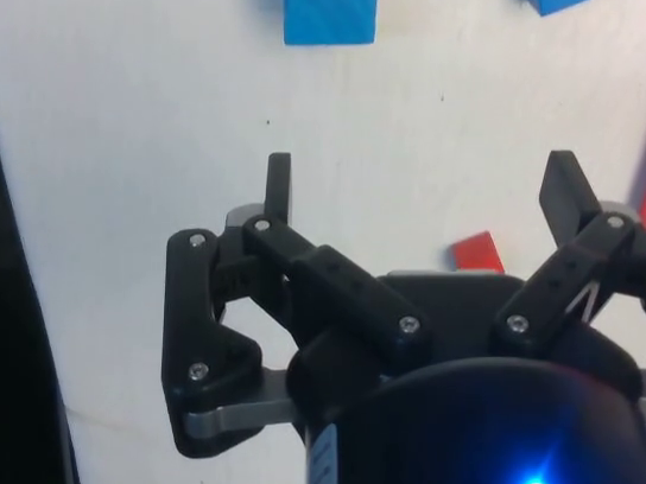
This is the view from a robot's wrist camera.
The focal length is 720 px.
Distance of the surface at (94, 367) from the lens?
The depth is 619 mm.
Straight-line distance, the big blue block located at (331, 4) to the surface at (93, 63)?
About 168 mm apart.
Quick one: depth of the big blue block located at (331, 4)?
Somewhere near 386 mm.
How far away from the viewer does the surface at (581, 110) sit?
482 mm from the camera.
